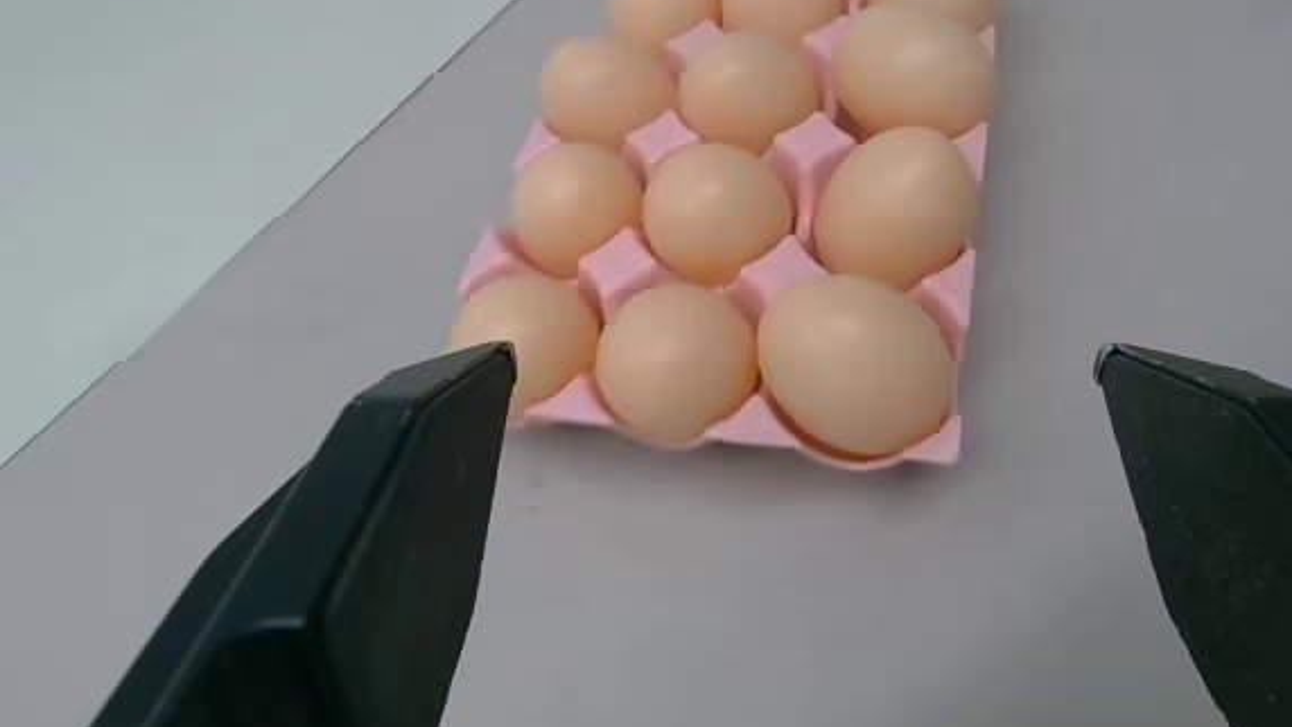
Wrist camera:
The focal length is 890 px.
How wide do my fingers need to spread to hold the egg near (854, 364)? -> 0.046 metres
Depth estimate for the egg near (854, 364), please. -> 0.190 metres
